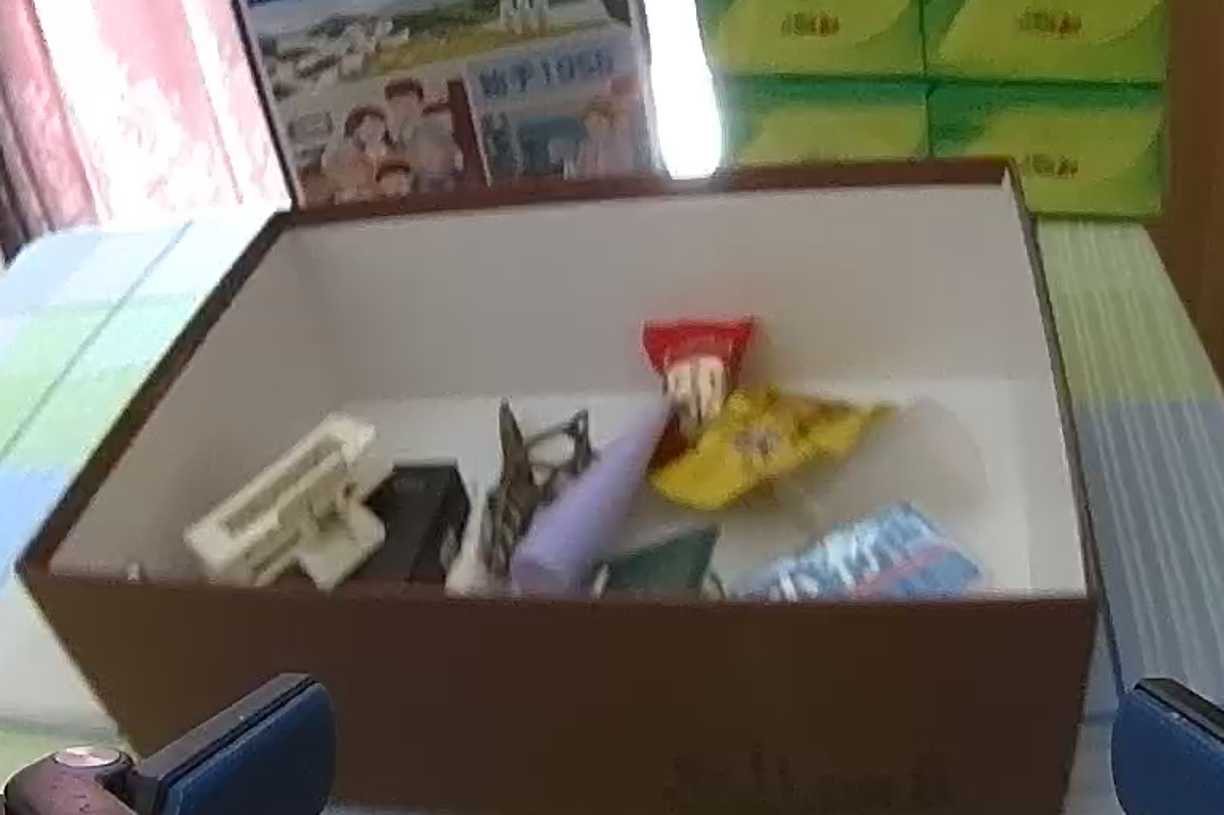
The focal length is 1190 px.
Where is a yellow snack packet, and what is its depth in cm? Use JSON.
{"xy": [768, 431], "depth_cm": 49.3}
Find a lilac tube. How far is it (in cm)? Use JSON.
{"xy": [573, 533], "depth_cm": 45.6}
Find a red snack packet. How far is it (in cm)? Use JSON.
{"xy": [697, 359], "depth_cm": 52.6}
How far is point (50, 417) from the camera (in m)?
0.629
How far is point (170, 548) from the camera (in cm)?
43.5
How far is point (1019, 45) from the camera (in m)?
0.602
